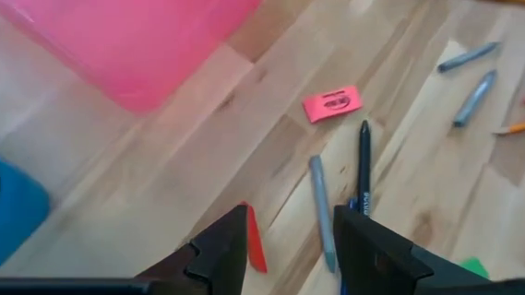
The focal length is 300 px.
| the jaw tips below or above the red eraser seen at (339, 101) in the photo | below |
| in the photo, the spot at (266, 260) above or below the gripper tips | below |
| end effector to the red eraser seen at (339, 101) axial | 0.16 m |
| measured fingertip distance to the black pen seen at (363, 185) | 0.15 m |
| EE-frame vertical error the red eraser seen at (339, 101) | 0.02 m up |
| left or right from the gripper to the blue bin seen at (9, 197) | left |
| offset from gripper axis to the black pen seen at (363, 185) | 0.07 m right, 0.04 m down |
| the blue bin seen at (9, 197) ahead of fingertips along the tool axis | 0.03 m |
